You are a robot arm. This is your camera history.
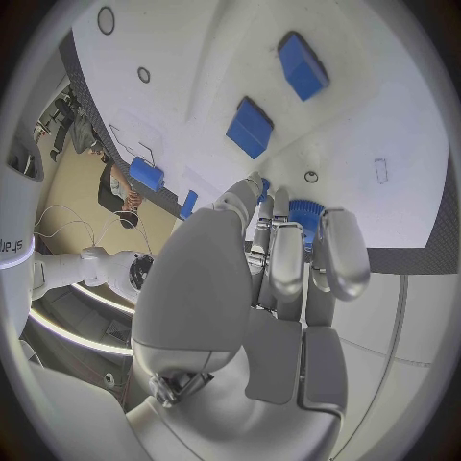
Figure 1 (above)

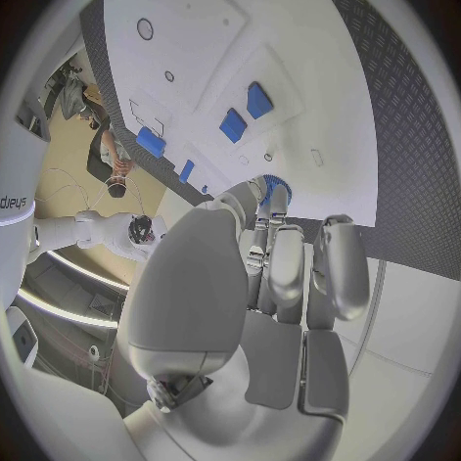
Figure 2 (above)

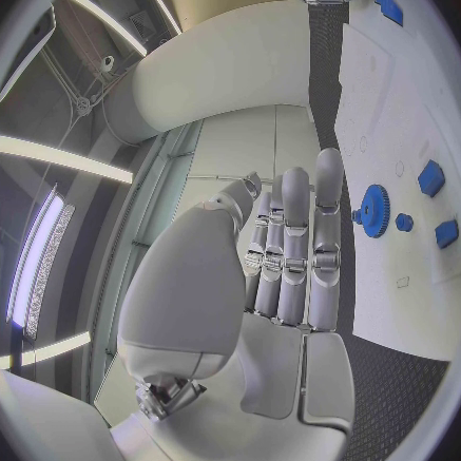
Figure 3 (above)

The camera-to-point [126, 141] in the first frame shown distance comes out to 12.0 cm.
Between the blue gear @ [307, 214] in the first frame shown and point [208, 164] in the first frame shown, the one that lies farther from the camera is point [208, 164] in the first frame shown.
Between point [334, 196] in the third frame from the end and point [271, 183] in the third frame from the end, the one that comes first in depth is point [334, 196] in the third frame from the end.
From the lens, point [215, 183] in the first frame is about 16.8 cm away.
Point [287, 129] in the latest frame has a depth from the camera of 113.5 cm.
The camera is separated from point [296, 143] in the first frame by 7.3 cm.
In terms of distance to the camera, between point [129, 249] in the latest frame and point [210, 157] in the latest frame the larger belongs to point [129, 249] in the latest frame.
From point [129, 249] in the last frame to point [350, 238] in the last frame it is 215.6 cm.
